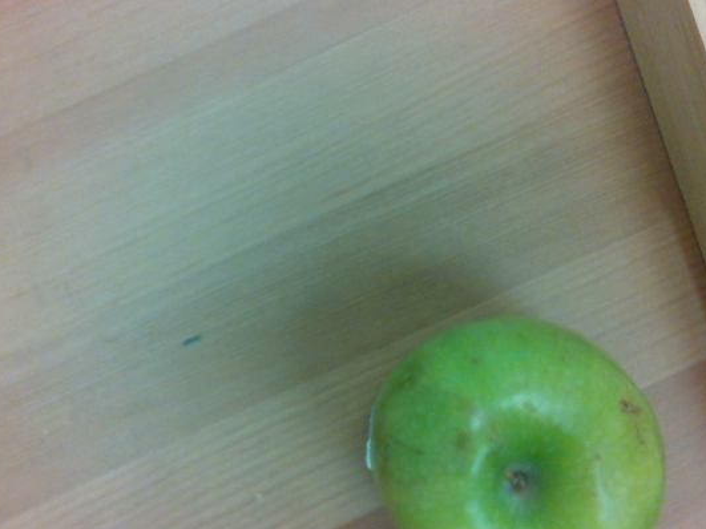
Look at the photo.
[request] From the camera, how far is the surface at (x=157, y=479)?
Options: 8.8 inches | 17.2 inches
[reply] 8.8 inches
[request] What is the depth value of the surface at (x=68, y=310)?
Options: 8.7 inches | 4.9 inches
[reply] 8.7 inches
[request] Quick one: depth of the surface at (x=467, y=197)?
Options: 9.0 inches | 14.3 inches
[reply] 9.0 inches
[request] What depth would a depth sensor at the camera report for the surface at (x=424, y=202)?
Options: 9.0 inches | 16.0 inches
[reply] 9.0 inches
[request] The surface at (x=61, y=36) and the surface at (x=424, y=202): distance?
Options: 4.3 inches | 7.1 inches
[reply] 4.3 inches
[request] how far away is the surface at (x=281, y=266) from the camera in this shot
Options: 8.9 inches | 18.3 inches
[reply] 8.9 inches
